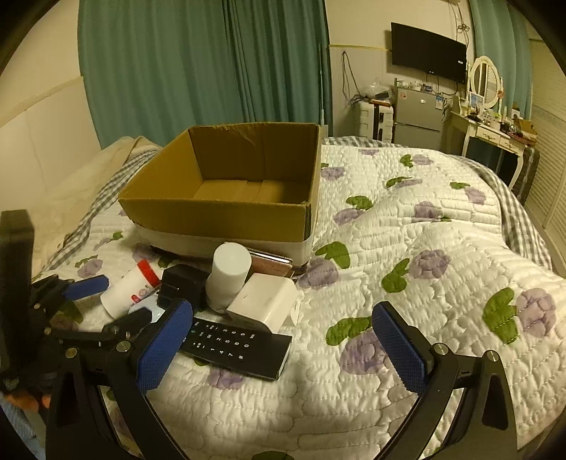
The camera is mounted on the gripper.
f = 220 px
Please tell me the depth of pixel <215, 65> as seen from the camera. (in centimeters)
About 138.6 centimeters.

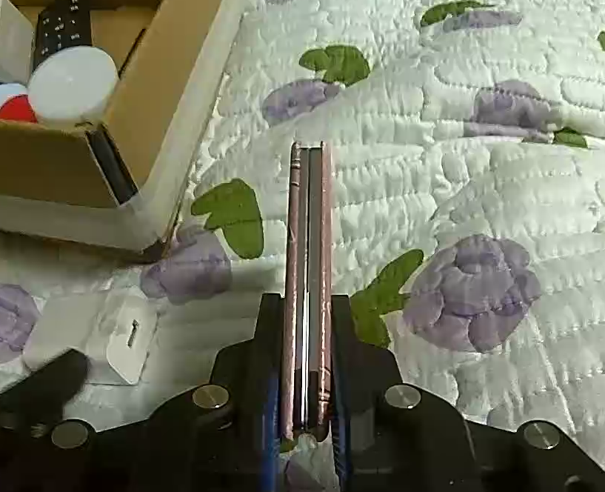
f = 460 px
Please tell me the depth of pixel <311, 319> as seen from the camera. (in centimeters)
About 9.8 centimeters.

